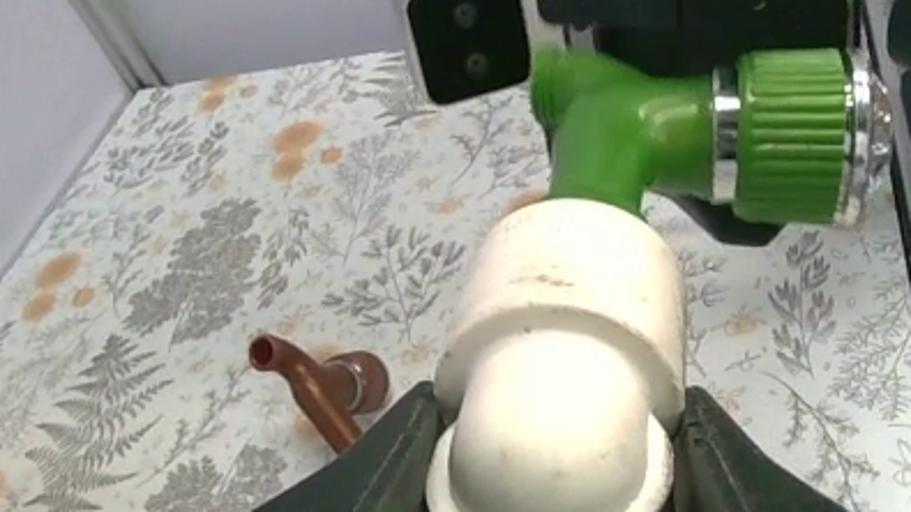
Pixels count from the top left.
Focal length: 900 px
<question>Depth relative to the camera, the white fitting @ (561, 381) vs the ribbed green knob: closer or farther?
A: farther B: closer</question>
<answer>B</answer>
<question>Would a person carrying the white fitting over to the ribbed green knob have to move it toward the right or the left side of the photo?
A: left B: right</question>
<answer>B</answer>
<question>In terms of width, is the ribbed green knob larger than 1 cm?
A: No B: Yes</question>
<answer>B</answer>
<question>in the photo, does the white fitting have to go down or up to get to the ribbed green knob?
A: up B: down</question>
<answer>A</answer>
